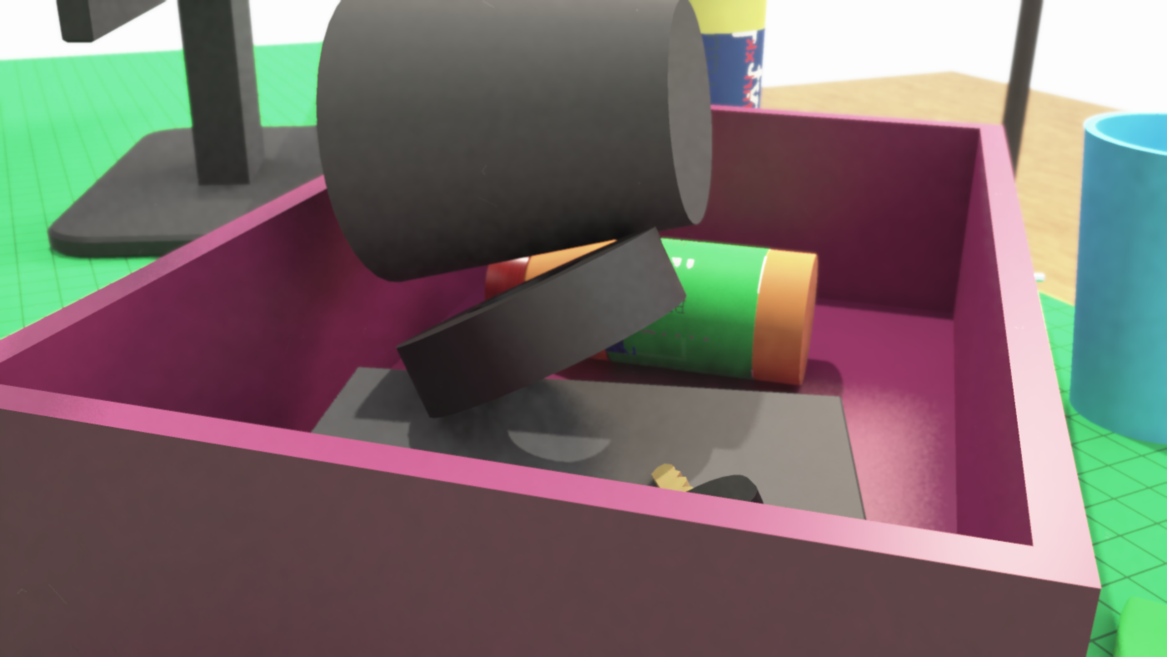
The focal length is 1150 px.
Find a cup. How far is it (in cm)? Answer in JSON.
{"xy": [509, 127], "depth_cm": 28.3}
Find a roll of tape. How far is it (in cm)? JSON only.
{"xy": [543, 324], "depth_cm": 25.4}
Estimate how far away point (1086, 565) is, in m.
0.159
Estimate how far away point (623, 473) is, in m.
0.271
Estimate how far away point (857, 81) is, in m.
6.011
